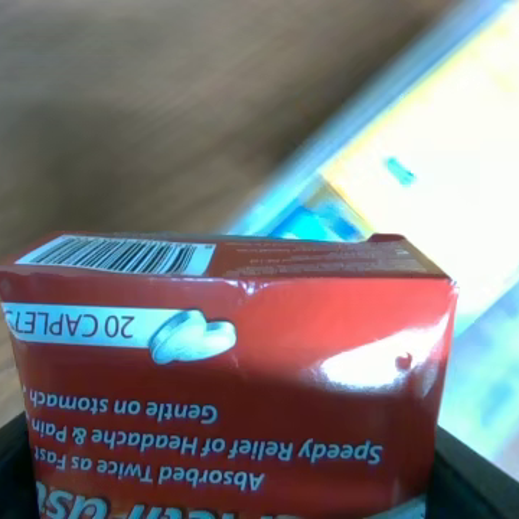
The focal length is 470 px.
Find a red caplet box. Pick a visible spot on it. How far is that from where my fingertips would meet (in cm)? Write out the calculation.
Where the fingertips would meet: pixel (202, 426), depth: about 9.5 cm
Red caplet box: pixel (231, 359), depth: about 6.6 cm
Forward = object depth - fingertip depth = 6.6 - 9.5 = -2.9 cm
Right of the fingertips: about 0.4 cm
Down from the fingertips: about -2.0 cm
Distance = sqrt(forward^2 + right^2 + down^2) = sqrt((-2.9)^2 + 0.4^2 + (-2.0)^2) = 3.5 cm
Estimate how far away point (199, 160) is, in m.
0.301
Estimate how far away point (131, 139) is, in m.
0.304
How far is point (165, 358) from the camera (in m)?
0.066
